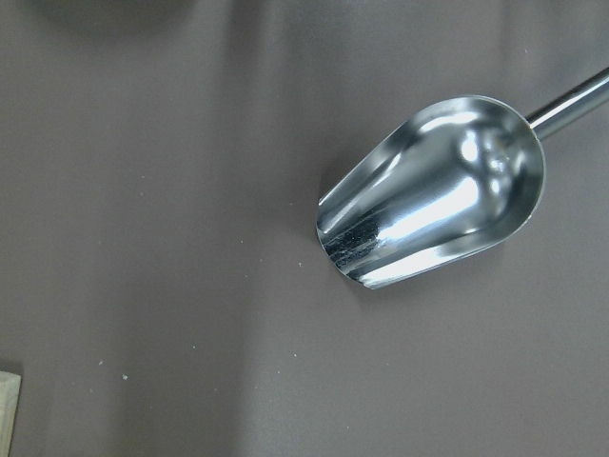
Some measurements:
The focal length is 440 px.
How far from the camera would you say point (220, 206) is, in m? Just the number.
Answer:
0.307
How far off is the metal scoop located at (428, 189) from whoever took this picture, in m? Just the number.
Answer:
0.289
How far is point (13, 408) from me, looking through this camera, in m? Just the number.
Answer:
0.294
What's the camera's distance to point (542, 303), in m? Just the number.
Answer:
0.310
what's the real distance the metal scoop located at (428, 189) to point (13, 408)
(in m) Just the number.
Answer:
0.313
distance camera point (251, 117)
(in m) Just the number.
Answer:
0.310
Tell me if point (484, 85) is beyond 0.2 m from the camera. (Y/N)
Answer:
Y
